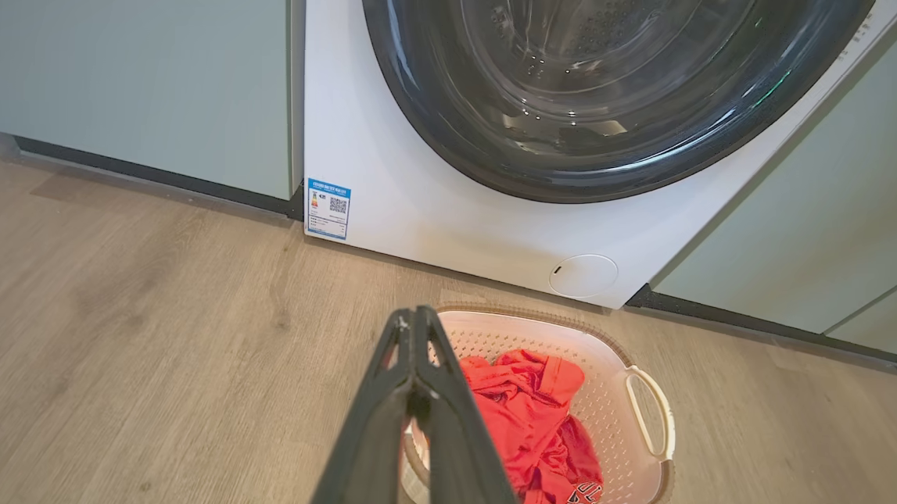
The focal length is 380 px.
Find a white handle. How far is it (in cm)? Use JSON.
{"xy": [635, 372], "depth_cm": 45.7}
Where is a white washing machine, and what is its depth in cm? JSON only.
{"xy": [538, 131], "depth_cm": 46.6}
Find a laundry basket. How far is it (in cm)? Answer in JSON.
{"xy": [493, 330], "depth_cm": 50.8}
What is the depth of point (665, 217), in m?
0.554
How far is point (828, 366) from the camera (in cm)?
80.8
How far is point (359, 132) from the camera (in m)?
0.511
